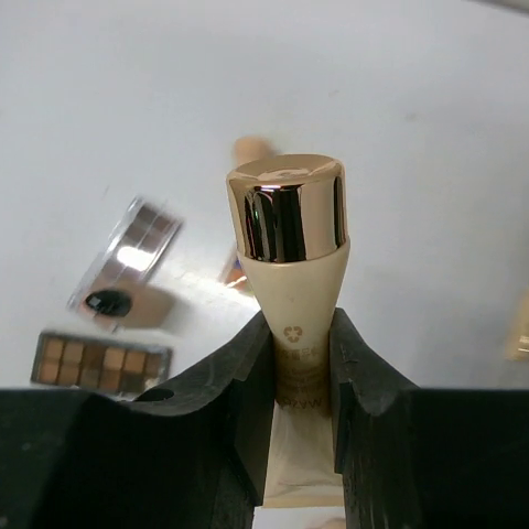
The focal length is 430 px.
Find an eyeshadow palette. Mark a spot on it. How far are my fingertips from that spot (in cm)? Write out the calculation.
Where the fingertips would meet: at (303, 317), depth: about 14.9 cm
Eyeshadow palette: at (108, 366), depth: about 41.0 cm
Forward = object depth - fingertip depth = 41.0 - 14.9 = 26.1 cm
Right of the fingertips: about -19.7 cm
Down from the fingertips: about 8.1 cm
Straight-line distance = sqrt(forward^2 + right^2 + down^2) = sqrt(26.1^2 + (-19.7)^2 + 8.1^2) = 33.7 cm
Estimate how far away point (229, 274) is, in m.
0.420
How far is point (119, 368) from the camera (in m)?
0.409
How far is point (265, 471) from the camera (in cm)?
10.6
